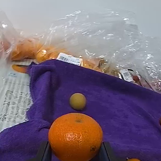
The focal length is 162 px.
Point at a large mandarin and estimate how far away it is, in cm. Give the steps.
Position in the image: (75, 138)
Edges: (48, 138), (102, 138)
Size in pixels = 102 - 48 = 54 px
Physical size: about 3.9 cm
Depth = focal length * physical size / size in pixels = 162 * 3.9 / 54 = 11.7 cm
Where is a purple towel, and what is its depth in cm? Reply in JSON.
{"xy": [117, 106], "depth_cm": 31.7}
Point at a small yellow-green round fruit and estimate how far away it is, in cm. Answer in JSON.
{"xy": [77, 101], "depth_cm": 25.2}
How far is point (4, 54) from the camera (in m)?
0.289
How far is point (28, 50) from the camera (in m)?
0.366
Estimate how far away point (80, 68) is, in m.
0.333
